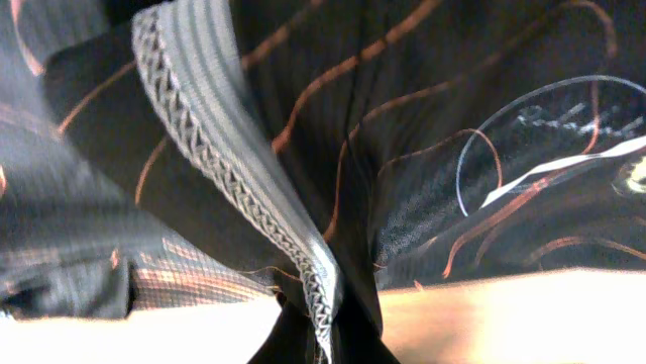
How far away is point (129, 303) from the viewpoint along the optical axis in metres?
0.139

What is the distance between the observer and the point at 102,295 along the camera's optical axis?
0.404ft

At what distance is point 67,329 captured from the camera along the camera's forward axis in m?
0.160

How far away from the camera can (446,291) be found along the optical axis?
0.162 metres

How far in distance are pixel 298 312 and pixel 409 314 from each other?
12.6 cm

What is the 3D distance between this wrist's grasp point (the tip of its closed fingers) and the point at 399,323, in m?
0.110

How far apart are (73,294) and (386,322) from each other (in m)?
0.148

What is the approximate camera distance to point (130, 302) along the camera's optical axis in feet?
0.463

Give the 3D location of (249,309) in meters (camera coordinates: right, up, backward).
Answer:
(-0.034, -0.063, -0.159)

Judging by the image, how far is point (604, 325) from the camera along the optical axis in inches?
8.34

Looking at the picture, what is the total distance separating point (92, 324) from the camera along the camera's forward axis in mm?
158

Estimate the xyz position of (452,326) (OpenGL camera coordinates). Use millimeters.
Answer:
(79, -87, -194)

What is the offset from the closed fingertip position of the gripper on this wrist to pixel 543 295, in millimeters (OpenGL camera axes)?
(121, -27, -80)

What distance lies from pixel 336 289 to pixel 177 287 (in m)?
0.090

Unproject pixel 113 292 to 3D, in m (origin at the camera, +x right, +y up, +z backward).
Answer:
(-0.079, -0.043, -0.125)

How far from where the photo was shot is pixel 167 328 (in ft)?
0.548

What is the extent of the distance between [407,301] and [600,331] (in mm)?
159

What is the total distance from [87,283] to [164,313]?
0.153 feet

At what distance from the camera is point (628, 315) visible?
20.3cm
